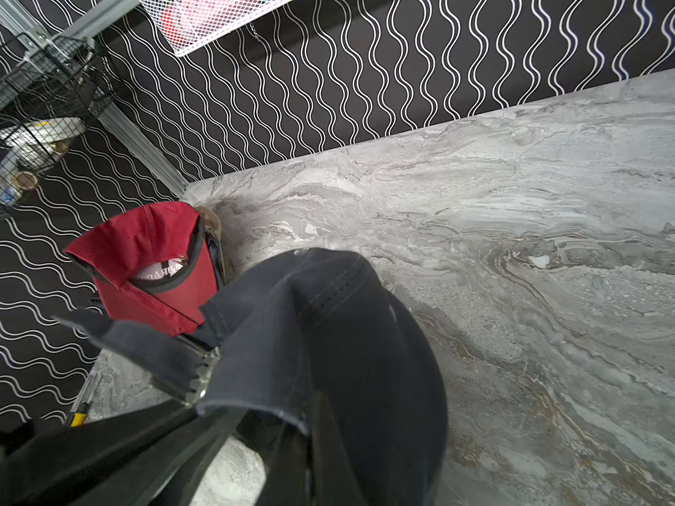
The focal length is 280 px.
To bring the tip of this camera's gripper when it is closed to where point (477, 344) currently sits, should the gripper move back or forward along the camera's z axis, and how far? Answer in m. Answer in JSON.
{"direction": "forward", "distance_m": 0.273}

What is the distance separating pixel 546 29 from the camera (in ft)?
1.585

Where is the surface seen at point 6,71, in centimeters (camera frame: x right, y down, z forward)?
(-66.5, -33.9, 49.8)

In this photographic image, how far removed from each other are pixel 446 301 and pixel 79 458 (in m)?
0.395

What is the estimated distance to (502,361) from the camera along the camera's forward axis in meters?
0.353

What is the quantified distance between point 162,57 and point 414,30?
0.517 m

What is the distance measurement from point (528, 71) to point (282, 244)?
0.535 metres

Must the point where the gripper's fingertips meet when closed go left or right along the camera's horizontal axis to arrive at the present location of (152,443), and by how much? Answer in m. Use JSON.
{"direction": "left", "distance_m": 0.071}

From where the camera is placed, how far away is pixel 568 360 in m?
0.335

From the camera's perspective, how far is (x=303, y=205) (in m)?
0.610

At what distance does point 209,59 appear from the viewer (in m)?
0.562

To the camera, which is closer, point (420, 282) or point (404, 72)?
point (420, 282)

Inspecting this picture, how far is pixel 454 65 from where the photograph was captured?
0.533 meters

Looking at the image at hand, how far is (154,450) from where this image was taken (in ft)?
0.364

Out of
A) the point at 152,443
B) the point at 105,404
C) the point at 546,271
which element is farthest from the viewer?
the point at 105,404

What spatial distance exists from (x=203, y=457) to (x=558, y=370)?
367 millimetres

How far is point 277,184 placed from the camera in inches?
26.86

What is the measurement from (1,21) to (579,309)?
3.549 ft

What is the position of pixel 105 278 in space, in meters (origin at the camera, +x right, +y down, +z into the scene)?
(-0.349, 0.036, 0.394)

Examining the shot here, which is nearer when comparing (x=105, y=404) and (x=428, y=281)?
(x=428, y=281)

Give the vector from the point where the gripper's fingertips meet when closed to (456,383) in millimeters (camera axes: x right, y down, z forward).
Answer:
(147, 95, 258)

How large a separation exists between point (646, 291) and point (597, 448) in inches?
6.83

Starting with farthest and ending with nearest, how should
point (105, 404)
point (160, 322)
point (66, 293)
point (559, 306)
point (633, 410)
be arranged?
point (66, 293) → point (105, 404) → point (160, 322) → point (559, 306) → point (633, 410)

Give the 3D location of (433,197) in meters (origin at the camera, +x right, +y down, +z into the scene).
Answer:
(0.163, -0.092, 0.511)

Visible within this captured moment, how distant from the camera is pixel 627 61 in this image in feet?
1.654

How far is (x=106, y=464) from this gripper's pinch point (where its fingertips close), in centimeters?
8.7

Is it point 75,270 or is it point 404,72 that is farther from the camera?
point 75,270
